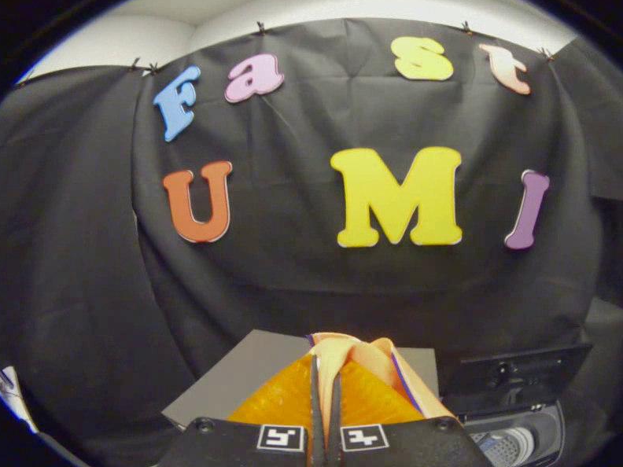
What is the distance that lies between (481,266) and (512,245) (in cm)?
13.7

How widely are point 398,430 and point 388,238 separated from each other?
0.68 m

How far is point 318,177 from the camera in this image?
70.9 cm

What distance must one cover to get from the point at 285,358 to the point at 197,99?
3.264 feet

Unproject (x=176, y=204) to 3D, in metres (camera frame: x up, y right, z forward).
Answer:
(0.138, -0.507, 0.853)

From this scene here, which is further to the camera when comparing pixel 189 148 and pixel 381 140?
pixel 189 148

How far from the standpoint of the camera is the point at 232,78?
0.70 m

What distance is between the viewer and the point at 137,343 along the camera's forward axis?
78.1 centimetres

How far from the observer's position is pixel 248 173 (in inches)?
30.02

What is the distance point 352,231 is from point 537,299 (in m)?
0.73

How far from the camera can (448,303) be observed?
2.313 feet

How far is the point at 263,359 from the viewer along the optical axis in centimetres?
41.1

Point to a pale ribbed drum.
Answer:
(510, 446)

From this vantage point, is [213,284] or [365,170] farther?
[213,284]

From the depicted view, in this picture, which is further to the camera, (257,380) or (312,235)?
(312,235)

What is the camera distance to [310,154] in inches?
27.55

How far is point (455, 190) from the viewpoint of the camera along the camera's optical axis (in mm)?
620

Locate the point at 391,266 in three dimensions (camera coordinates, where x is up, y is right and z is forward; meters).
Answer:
(-0.108, 0.236, 0.720)
